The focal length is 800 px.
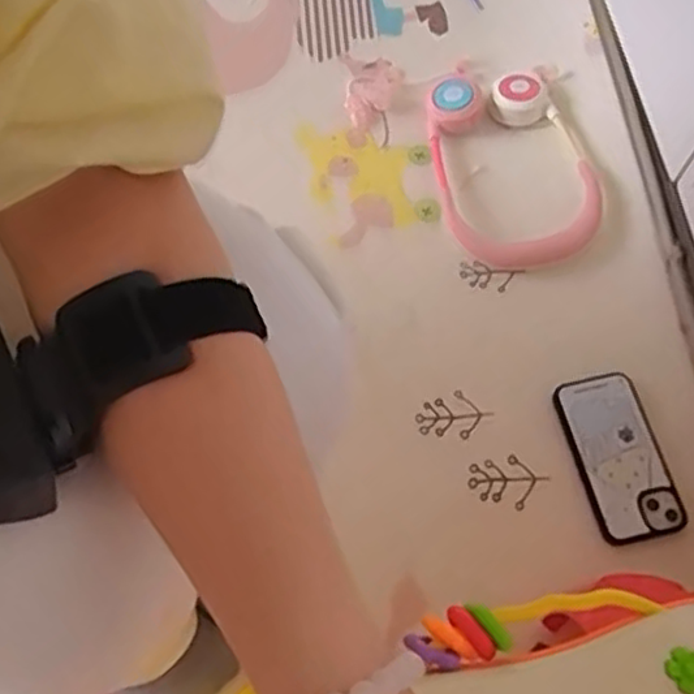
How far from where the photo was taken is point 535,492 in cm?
72.6

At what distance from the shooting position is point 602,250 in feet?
2.67

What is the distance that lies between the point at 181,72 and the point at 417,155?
26.51 inches

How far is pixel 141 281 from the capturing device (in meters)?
0.25

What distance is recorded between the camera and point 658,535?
0.70m

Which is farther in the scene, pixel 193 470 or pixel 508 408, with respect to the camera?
pixel 508 408

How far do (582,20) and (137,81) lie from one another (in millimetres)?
827

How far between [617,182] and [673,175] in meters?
0.06

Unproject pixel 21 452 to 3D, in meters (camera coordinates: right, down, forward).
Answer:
(-0.100, 0.032, 0.247)

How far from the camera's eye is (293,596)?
0.750ft

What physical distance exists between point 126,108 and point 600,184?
2.310 feet

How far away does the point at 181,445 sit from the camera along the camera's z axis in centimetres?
23.9

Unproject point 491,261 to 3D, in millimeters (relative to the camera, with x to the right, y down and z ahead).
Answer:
(149, -89, 827)

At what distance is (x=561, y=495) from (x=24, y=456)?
1.861 ft

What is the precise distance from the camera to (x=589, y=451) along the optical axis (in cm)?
73.3

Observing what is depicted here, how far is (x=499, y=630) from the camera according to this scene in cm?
40.4

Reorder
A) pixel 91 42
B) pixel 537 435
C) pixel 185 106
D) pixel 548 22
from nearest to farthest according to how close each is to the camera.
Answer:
pixel 91 42
pixel 185 106
pixel 537 435
pixel 548 22

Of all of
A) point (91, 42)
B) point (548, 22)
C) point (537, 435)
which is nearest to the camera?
point (91, 42)

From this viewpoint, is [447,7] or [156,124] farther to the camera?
[447,7]

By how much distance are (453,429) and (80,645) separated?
0.50 m

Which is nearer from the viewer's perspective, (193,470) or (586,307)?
(193,470)

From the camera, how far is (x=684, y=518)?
0.70 metres

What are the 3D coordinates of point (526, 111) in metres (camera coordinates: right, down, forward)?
(0.199, -0.262, 0.887)
